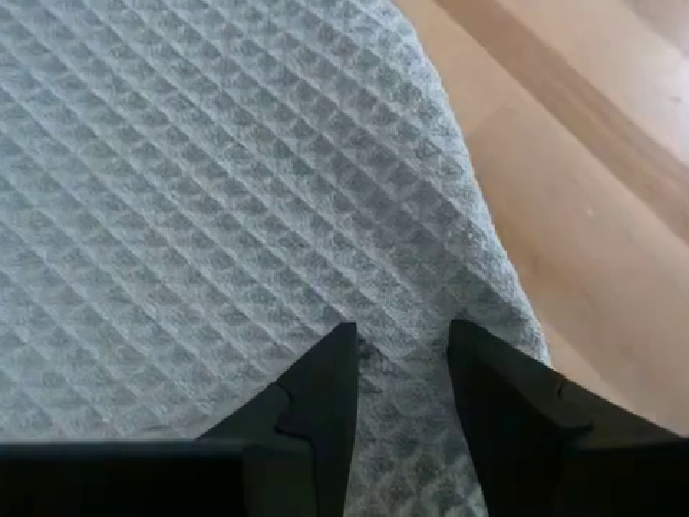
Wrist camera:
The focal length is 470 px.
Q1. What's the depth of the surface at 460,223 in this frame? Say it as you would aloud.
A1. Eleven centimetres.

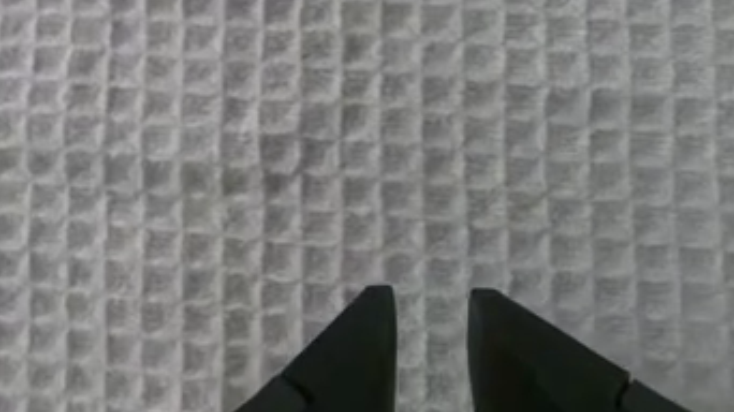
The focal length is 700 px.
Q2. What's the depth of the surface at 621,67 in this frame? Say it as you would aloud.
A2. Thirteen centimetres.

